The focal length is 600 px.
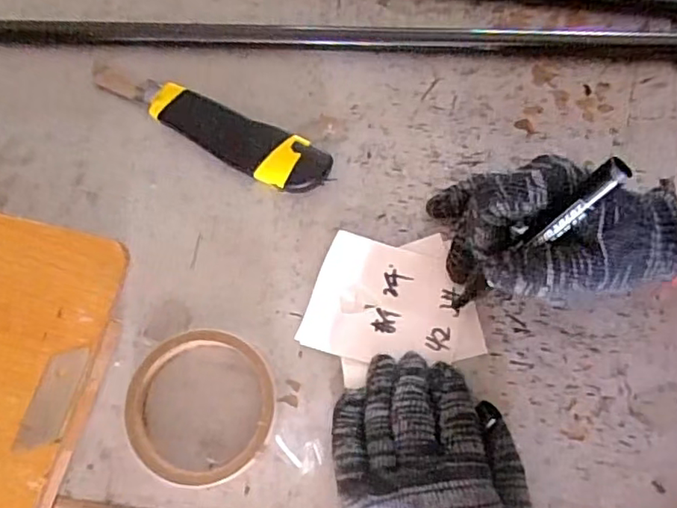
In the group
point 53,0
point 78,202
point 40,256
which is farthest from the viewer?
point 53,0

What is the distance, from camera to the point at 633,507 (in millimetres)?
345

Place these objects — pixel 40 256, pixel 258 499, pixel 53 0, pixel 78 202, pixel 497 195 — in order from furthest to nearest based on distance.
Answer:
pixel 53 0 > pixel 78 202 > pixel 258 499 > pixel 497 195 > pixel 40 256

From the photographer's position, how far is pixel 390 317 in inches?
15.19

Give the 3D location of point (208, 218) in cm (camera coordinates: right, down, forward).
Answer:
(-9.1, -2.5, 41.6)

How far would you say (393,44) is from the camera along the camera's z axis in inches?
17.42

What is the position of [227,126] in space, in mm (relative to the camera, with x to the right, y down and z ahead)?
(-79, -91, 425)

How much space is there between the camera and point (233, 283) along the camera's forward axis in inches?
15.90

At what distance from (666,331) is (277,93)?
1.013 ft

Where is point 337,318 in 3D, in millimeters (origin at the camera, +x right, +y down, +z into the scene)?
(-1, 41, 383)

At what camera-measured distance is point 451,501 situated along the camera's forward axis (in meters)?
0.303

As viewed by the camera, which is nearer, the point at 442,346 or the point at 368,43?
the point at 442,346

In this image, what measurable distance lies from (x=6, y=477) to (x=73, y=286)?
0.289 feet

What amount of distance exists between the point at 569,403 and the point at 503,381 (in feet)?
0.134

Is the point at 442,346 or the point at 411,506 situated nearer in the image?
the point at 411,506

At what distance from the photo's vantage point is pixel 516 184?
0.325m

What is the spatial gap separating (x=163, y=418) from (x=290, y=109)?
0.231m

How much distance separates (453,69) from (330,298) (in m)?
0.198

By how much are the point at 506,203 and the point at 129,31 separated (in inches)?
12.53

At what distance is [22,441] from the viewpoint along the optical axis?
0.873 ft

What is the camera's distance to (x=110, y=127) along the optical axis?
44.1 cm

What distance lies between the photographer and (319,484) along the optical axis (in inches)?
14.10

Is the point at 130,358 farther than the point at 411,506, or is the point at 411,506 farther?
the point at 130,358
